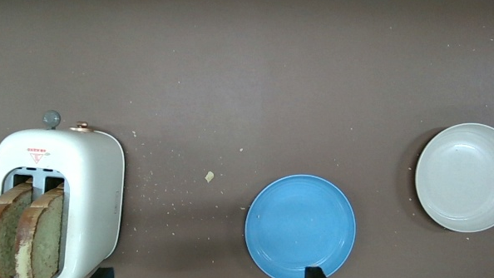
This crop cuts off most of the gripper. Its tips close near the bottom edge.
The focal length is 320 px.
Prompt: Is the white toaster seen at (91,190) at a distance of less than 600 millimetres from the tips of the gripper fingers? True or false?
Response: true

